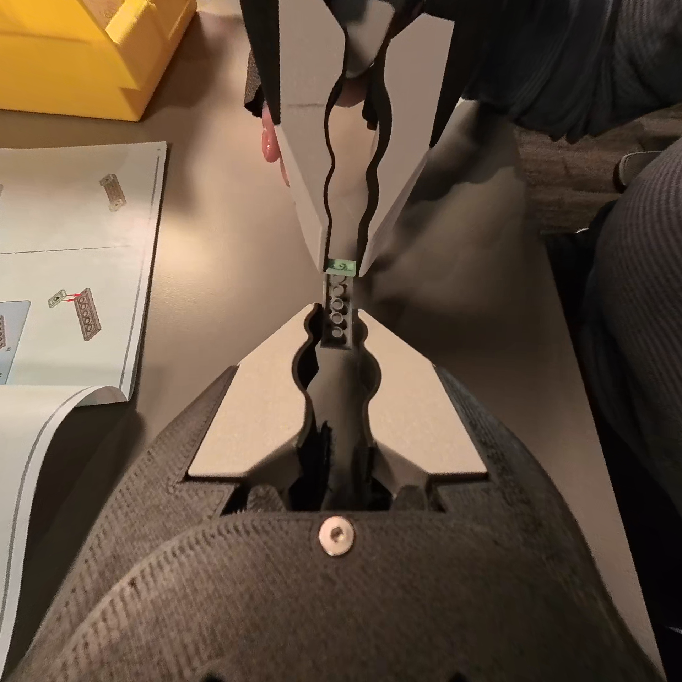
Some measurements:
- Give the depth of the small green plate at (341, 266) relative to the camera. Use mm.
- It's 152 mm away.
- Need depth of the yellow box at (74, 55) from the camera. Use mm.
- 185 mm or so.
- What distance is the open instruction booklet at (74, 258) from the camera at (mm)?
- That's 177 mm.
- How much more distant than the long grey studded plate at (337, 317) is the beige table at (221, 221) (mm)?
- The gap is 45 mm.
